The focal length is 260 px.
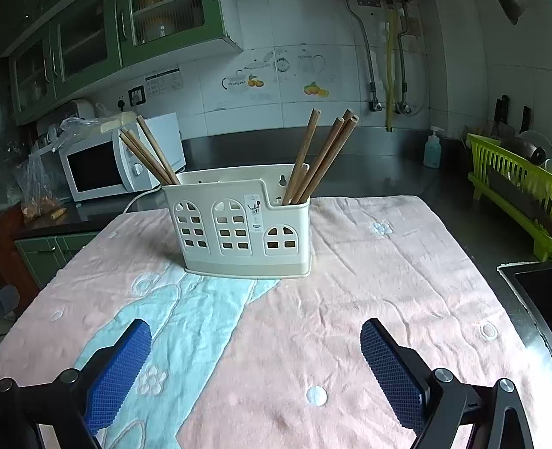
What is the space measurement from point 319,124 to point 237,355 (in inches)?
38.92

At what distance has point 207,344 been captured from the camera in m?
0.27

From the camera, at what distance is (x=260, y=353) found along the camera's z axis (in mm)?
253

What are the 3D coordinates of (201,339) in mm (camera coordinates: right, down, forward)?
(-84, 130, 273)

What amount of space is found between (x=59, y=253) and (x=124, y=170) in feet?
1.45

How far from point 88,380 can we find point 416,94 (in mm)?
1236

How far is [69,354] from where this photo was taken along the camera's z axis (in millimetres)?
234

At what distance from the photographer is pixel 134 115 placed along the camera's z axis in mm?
970

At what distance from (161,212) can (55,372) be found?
1.527 feet

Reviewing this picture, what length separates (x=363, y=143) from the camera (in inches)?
40.88

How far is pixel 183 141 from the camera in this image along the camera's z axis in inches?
42.88

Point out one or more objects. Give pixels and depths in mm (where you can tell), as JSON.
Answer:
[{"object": "soap bottle", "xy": [432, 149], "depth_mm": 851}, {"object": "cream plastic utensil holder", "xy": [244, 230], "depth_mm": 335}, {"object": "green dish rack", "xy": [532, 195]}, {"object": "white microwave", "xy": [117, 159], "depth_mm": 755}]

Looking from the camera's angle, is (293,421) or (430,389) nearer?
(430,389)

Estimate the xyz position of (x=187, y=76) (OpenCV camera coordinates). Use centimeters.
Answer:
(-36.1, -64.3, 96.2)

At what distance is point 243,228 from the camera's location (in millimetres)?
334

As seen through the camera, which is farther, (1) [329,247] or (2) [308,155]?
(2) [308,155]

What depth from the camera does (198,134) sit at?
1083 mm
